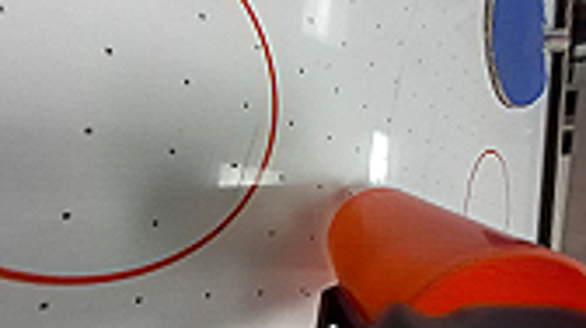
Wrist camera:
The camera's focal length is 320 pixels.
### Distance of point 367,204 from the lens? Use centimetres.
Close to 14 cm.

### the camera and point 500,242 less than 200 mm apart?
yes

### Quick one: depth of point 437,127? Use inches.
Somewhere near 9 in.

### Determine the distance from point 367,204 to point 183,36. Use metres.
I'd say 0.10 m.

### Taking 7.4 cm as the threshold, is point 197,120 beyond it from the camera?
yes

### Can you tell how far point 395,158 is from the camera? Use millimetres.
I'd say 201 mm.

